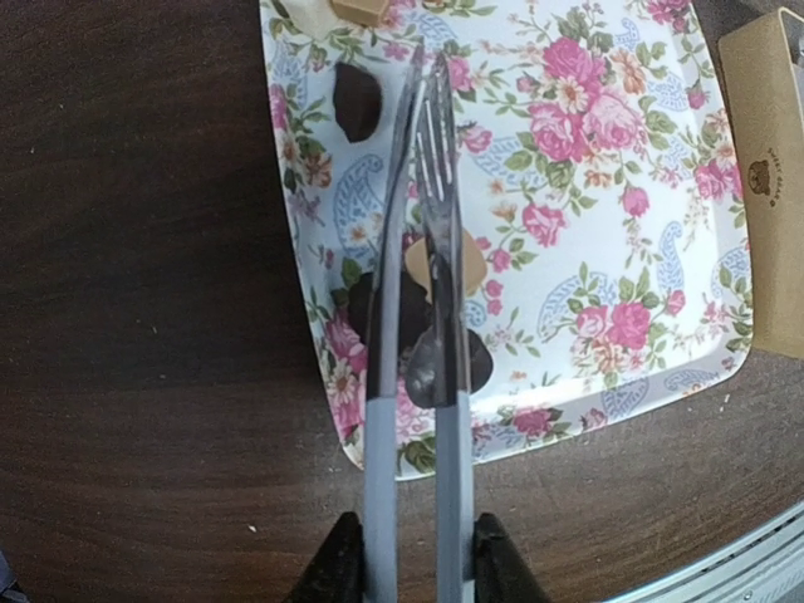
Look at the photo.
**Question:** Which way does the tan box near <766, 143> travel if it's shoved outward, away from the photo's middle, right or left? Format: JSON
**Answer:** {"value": "right"}

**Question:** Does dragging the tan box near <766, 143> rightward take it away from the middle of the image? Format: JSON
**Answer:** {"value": "yes"}

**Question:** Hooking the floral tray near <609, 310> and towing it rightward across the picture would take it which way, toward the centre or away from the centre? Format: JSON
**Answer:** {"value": "away from the centre"}

